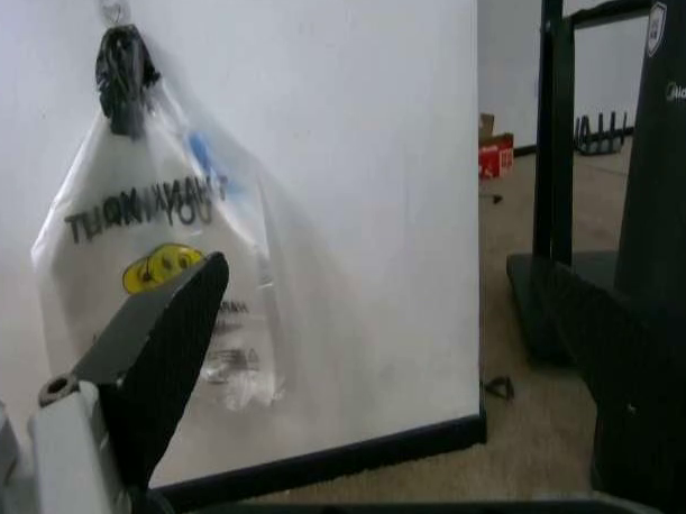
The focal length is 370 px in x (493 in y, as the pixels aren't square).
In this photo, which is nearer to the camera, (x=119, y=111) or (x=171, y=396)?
(x=171, y=396)

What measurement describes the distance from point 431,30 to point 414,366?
41.6 centimetres

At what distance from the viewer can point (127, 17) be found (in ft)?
1.596

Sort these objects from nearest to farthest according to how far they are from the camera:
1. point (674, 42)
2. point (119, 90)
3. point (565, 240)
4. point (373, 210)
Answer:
point (674, 42)
point (119, 90)
point (373, 210)
point (565, 240)

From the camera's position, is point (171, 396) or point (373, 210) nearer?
point (171, 396)

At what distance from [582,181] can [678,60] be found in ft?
6.098

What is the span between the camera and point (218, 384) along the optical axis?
1.904 feet

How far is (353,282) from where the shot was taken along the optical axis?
60.8cm

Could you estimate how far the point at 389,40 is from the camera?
530mm

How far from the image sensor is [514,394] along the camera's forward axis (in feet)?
2.650

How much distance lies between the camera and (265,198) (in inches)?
22.12

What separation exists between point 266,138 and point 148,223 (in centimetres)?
20.1

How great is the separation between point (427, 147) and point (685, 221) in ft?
1.030

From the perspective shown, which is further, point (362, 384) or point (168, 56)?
point (362, 384)

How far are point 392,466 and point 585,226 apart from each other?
1297 mm

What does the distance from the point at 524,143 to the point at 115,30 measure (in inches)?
103.30

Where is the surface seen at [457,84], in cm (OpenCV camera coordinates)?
(17.4, -19.6, 55.5)

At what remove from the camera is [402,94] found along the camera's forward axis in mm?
550

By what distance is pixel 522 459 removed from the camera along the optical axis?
676mm

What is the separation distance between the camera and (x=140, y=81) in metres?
0.474

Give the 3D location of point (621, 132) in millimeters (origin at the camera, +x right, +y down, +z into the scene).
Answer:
(1856, -620, 2425)

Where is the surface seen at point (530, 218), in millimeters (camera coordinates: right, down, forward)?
(859, -133, 1674)

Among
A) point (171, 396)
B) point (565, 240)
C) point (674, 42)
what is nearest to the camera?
point (171, 396)
